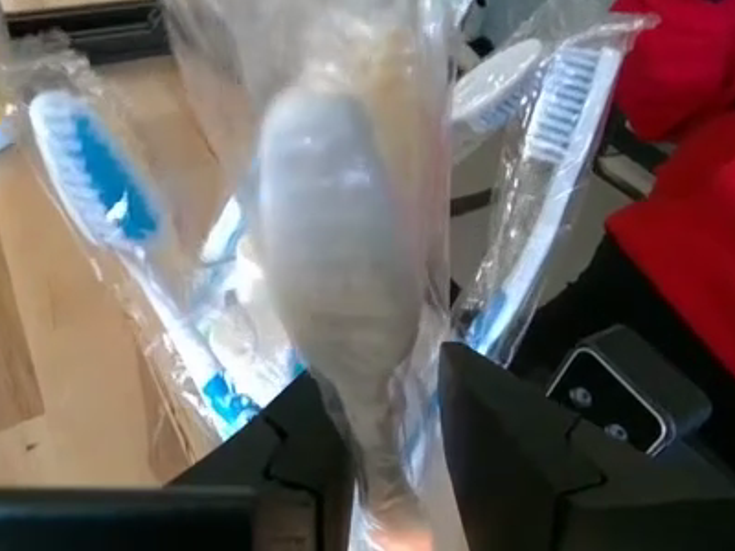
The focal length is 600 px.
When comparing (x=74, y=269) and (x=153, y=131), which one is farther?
(x=153, y=131)

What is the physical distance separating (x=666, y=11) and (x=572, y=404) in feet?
1.575

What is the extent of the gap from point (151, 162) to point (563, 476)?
0.367m

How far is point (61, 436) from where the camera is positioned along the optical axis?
0.770 feet

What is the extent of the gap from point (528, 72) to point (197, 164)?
0.901 feet

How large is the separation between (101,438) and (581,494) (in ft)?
0.737

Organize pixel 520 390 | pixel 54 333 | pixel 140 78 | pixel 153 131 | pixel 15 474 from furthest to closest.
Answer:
pixel 140 78
pixel 153 131
pixel 54 333
pixel 15 474
pixel 520 390

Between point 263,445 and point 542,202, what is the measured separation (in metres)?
0.113

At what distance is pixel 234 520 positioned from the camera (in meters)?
0.035

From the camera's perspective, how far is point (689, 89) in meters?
0.606

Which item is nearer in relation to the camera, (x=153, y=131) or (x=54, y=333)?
(x=54, y=333)

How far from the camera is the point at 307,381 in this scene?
0.087 metres

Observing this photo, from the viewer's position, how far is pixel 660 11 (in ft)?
1.850

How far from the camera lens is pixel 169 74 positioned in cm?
46.2

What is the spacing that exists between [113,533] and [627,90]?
71.1 cm

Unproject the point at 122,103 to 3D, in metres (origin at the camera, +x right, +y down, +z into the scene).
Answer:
(-0.179, -0.125, 0.424)

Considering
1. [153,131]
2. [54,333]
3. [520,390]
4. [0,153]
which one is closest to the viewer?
[520,390]

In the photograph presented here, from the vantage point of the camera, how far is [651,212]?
53.1 centimetres

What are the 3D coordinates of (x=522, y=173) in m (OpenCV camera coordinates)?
(0.041, -0.027, 0.158)

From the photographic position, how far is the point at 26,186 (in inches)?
13.62

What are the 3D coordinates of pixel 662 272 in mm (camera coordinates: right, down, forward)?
(239, -2, 491)

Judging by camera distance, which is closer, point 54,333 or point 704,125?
point 54,333

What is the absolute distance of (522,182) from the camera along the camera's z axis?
0.159m
